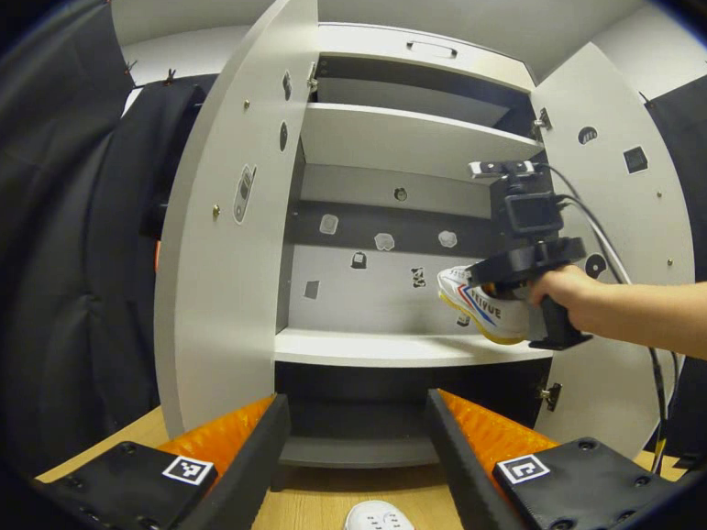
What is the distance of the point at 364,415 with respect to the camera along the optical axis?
0.483 m

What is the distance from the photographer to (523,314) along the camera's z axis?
10.73 inches

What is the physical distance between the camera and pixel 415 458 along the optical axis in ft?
1.076

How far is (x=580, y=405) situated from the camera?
0.271 metres

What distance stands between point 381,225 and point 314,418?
0.447m

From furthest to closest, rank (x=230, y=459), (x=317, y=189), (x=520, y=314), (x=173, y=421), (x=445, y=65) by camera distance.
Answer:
(x=317, y=189)
(x=445, y=65)
(x=520, y=314)
(x=173, y=421)
(x=230, y=459)

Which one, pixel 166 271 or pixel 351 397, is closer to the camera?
pixel 166 271

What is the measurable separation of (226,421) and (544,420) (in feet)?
1.548

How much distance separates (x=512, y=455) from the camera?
0.238 feet

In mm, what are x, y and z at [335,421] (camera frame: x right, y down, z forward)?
(-33, 313, 451)

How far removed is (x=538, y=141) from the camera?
0.421 meters

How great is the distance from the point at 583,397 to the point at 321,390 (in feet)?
1.534

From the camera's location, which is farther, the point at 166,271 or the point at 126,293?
the point at 126,293

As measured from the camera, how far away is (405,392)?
0.555 metres

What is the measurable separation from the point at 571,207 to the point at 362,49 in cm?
47.8

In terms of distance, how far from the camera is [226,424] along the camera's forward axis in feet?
0.334

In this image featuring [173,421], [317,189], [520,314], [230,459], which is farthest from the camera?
[317,189]

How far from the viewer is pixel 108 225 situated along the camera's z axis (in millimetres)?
619

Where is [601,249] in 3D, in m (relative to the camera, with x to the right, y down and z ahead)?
(0.333, -0.022, 0.292)

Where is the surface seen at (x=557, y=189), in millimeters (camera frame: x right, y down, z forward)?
(332, -138, 379)

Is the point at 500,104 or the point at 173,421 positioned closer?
the point at 173,421

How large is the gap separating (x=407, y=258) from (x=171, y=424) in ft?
1.789

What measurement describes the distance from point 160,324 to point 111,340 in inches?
31.85
